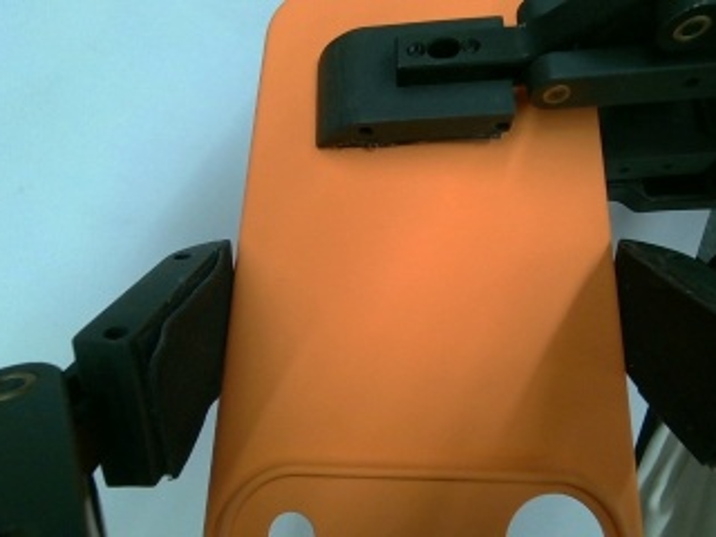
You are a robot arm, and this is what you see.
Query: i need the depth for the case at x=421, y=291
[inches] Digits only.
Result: 3.4
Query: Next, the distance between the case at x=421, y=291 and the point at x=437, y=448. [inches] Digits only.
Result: 1.1
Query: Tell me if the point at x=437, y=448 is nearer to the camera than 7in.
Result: yep
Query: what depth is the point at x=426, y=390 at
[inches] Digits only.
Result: 3.3
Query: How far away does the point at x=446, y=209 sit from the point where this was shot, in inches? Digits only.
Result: 3.5
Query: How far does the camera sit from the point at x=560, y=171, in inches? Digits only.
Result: 3.6
